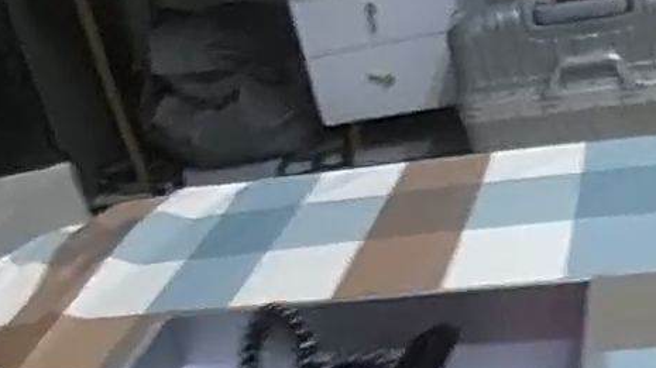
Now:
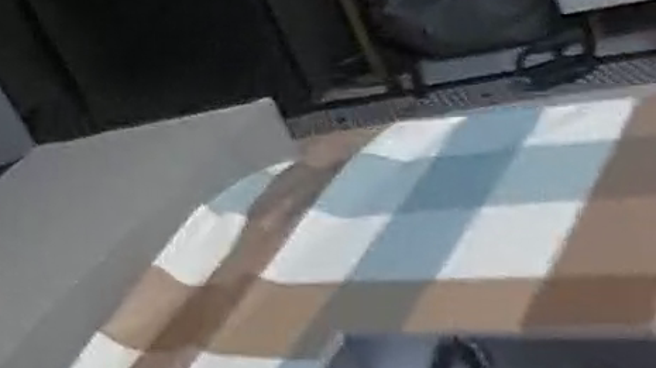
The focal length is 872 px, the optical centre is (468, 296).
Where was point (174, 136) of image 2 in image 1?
out of view
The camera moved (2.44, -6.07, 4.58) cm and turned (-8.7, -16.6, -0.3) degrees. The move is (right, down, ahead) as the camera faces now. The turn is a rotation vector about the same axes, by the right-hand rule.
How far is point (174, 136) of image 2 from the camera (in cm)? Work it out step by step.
Same point in image 1: out of view, so can't triangulate
Depth ≈ 68.1 cm
